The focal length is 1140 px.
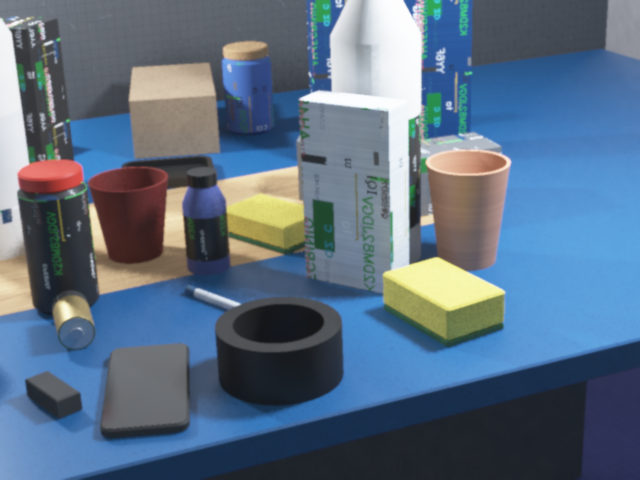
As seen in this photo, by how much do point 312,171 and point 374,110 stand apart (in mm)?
98

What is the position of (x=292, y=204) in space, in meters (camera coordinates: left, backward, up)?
(0.030, -1.260, 0.039)

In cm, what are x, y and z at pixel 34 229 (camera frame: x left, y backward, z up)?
(26.3, -104.8, 1.0)

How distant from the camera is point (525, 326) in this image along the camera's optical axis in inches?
40.44

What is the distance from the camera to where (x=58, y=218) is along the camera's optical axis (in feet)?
3.420

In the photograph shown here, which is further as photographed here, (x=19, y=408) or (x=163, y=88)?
(x=163, y=88)

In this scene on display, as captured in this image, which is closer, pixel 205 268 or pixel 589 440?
pixel 205 268

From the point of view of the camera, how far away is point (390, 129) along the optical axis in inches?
40.97

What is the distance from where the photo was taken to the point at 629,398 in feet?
8.987

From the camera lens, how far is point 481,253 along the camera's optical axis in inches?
44.97

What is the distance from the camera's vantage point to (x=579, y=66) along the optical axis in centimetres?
196.3

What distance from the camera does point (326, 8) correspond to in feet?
4.640

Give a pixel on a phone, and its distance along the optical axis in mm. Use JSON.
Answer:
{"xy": [147, 391], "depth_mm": 922}

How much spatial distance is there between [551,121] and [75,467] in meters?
1.021

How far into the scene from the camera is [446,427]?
2.244m

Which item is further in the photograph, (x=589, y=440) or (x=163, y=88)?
(x=589, y=440)

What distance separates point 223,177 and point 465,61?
0.344m

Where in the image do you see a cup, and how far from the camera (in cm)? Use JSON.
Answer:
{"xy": [467, 205], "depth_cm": 111.5}

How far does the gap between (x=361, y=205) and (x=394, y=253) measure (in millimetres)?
56
